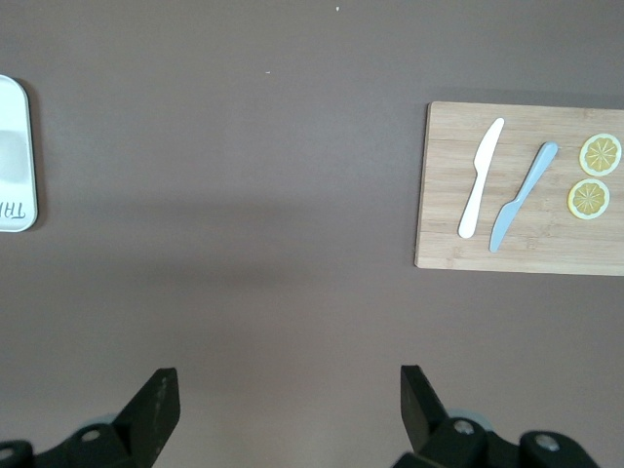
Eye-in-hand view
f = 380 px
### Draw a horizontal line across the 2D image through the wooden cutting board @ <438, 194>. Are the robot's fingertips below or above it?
below

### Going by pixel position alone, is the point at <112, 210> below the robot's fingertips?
no

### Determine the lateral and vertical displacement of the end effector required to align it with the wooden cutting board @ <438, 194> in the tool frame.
right: 19.3 cm, then up: 7.4 cm

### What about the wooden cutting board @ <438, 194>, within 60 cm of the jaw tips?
yes

